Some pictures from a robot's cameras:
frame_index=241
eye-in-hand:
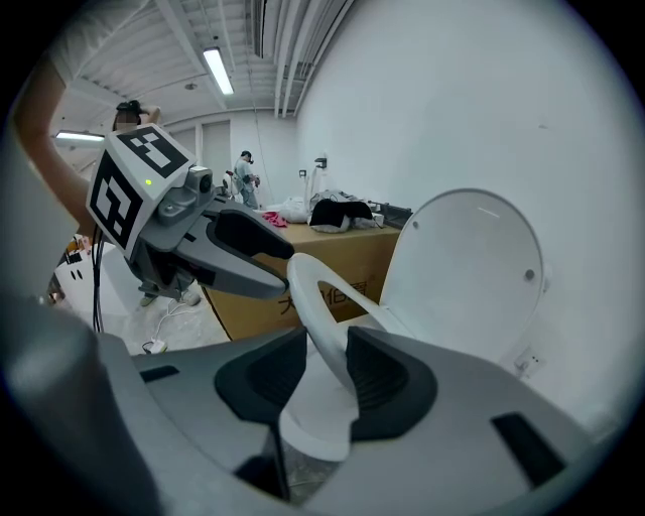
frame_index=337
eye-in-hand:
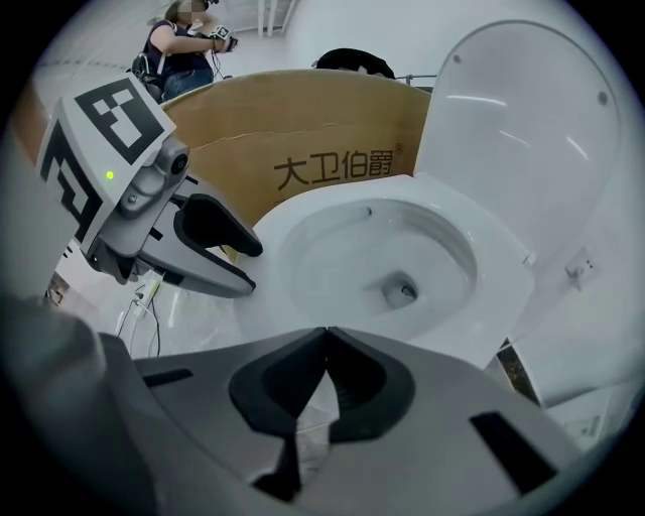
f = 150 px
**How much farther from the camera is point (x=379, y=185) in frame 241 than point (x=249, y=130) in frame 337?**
1.8 ft.

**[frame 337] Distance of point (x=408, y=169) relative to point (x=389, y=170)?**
0.3 ft.

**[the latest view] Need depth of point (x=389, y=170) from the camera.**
1.4 ft.

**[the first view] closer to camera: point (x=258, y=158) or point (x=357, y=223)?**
Point (x=357, y=223).

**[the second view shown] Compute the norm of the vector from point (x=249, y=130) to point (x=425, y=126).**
1.3 ft.

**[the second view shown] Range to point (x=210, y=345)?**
1.4 ft.

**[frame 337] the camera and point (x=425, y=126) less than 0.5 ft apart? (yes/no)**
No.

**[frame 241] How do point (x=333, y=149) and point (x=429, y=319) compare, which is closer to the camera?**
Point (x=429, y=319).

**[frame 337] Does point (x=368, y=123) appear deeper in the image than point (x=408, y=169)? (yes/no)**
No.

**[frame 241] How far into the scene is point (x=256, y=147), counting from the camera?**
9.6 ft.

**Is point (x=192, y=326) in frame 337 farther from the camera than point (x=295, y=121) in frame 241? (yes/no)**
No.

